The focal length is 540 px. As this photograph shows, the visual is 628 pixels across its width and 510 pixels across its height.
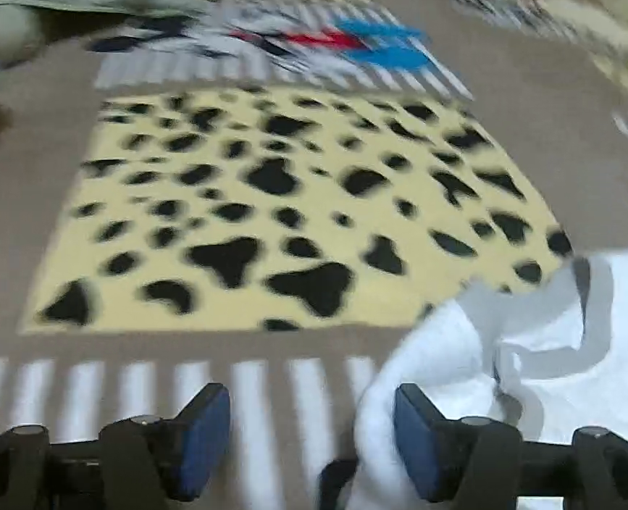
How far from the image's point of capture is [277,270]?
0.869 feet

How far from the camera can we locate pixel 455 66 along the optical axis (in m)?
0.521

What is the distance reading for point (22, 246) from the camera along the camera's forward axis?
267mm

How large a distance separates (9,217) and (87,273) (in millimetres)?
80

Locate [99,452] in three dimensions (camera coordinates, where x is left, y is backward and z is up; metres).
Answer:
(0.038, -0.086, -0.035)

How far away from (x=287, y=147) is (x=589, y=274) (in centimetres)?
20.8

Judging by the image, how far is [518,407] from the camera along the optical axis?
0.187 metres

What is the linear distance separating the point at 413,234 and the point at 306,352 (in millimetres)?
103

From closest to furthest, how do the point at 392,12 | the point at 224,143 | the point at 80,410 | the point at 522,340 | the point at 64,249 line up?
the point at 80,410
the point at 522,340
the point at 64,249
the point at 224,143
the point at 392,12

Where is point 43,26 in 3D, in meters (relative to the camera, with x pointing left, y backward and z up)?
(0.291, -0.494, 0.249)

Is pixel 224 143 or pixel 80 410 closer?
pixel 80 410

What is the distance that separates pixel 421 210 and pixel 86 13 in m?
0.474

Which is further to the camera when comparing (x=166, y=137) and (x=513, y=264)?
(x=166, y=137)

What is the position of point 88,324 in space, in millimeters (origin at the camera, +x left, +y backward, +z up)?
(103, -230, -31)

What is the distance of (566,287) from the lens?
0.839 feet

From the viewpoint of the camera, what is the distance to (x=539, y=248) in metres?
0.298

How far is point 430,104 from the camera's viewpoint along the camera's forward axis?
43.7 cm

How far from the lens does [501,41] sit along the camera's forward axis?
2.050ft

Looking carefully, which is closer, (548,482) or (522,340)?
(548,482)

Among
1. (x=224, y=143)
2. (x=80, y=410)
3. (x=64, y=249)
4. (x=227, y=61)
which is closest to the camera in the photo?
(x=80, y=410)

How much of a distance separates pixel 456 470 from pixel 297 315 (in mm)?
153

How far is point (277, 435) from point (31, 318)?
13.0 cm

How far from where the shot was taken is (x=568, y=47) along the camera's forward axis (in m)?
0.657
